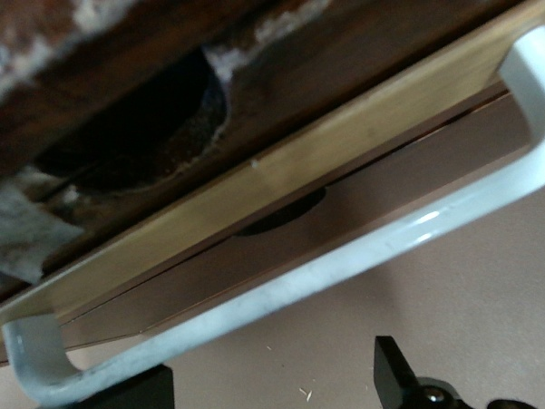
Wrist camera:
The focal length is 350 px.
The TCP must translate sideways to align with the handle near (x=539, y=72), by 0.063 metres right.
